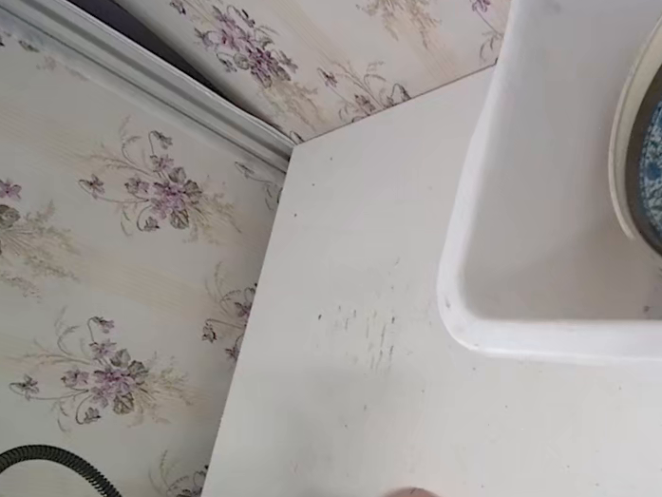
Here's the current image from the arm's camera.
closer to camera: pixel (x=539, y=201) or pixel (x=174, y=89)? Comparing how far pixel (x=539, y=201) and pixel (x=174, y=89) are from the camera, the nearer is pixel (x=539, y=201).
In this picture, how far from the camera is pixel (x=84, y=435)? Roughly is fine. The camera sees pixel (x=84, y=435) at a depth of 31 inches.
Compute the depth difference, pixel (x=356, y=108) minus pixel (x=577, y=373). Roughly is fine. Along the optical axis, pixel (x=356, y=108) is offset behind pixel (x=577, y=373) by 16 inches.
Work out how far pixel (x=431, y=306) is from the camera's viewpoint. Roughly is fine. Pixel (x=431, y=306) is at a depth of 21 inches.
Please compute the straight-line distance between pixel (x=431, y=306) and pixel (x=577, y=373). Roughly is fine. Going straight from pixel (x=431, y=306) to pixel (x=577, y=373) covers 7 inches.
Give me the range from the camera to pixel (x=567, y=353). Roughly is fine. The distance from the camera to pixel (x=567, y=353) is 9 inches.
